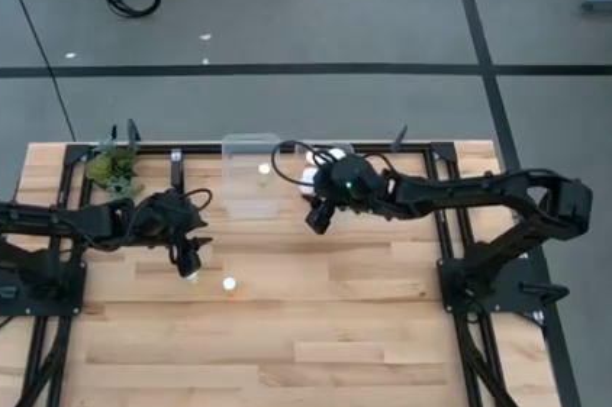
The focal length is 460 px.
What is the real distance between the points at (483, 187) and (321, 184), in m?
0.293
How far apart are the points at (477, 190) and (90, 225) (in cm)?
63.9
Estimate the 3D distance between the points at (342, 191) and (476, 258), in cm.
28.8
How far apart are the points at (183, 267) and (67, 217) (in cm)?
24.0
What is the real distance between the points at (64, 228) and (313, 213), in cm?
46.9
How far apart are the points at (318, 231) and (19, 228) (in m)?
0.550
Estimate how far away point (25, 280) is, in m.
0.887
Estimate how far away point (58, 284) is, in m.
0.923
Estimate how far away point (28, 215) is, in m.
0.730
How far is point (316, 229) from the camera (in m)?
0.952
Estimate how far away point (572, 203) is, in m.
0.673
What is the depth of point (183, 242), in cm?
93.6
